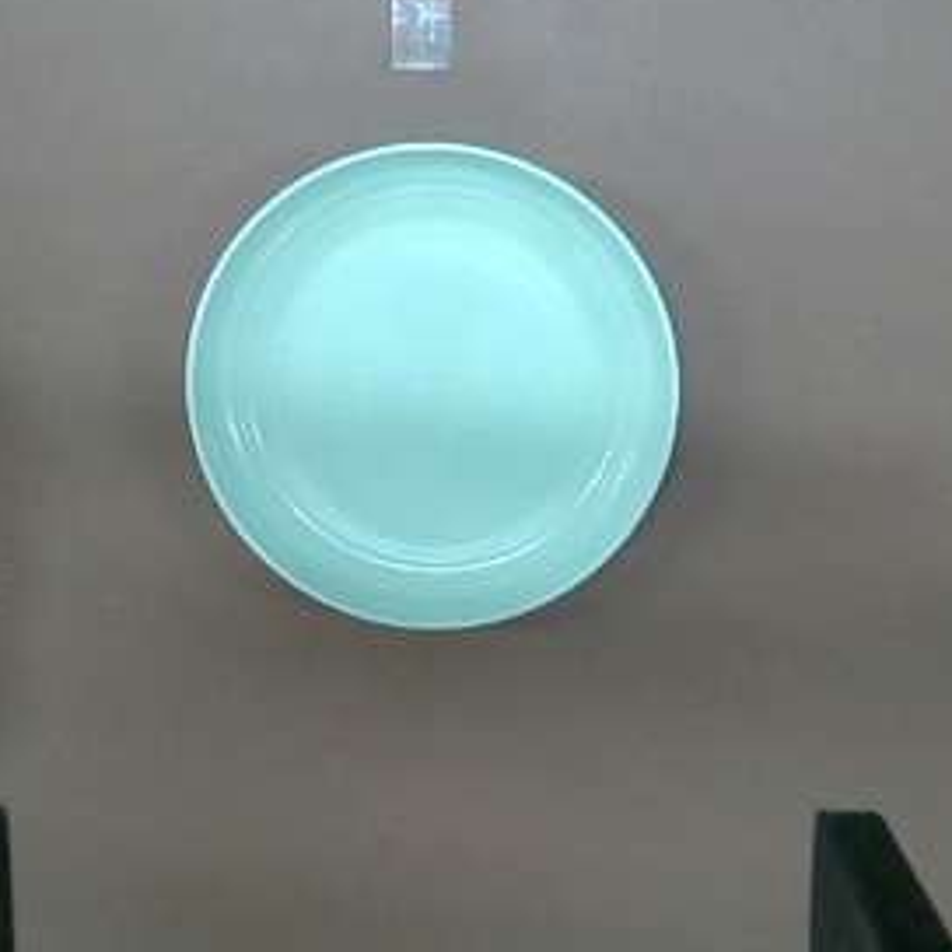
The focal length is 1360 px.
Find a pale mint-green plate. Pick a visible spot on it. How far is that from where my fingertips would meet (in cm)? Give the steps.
Where the fingertips would meet: pixel (416, 839), depth ≈ 16.4 cm
Pale mint-green plate: pixel (432, 355), depth ≈ 56.2 cm
Forward = object depth − fingertip depth = 56.2 − 16.4 = 39.8 cm
Right of the fingertips ≈ -1.8 cm
Down from the fingertips ≈ -5.0 cm
Straight-line distance = √(forward² + right² + down²) = √(39.8² + (-1.8)² + (-5.0)²) = 40.2 cm
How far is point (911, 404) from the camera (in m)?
0.567
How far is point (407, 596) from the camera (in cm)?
56.1
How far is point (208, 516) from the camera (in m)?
0.578
